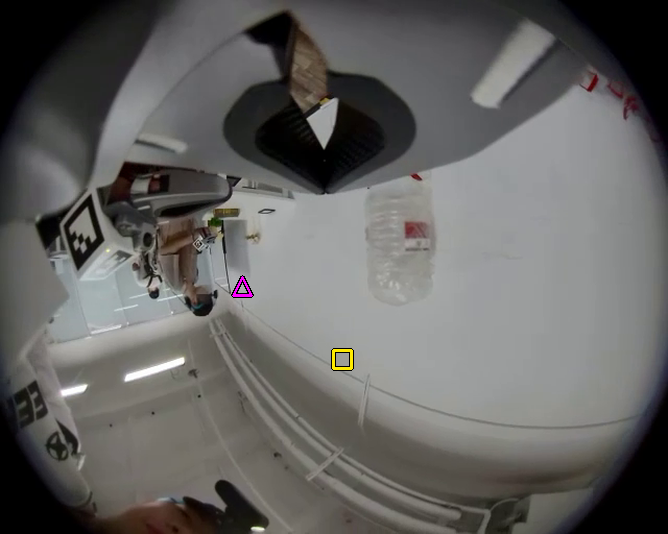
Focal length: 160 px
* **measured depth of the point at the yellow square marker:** 111 cm
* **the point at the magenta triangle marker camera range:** 235 cm
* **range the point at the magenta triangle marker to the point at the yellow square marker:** 202 cm
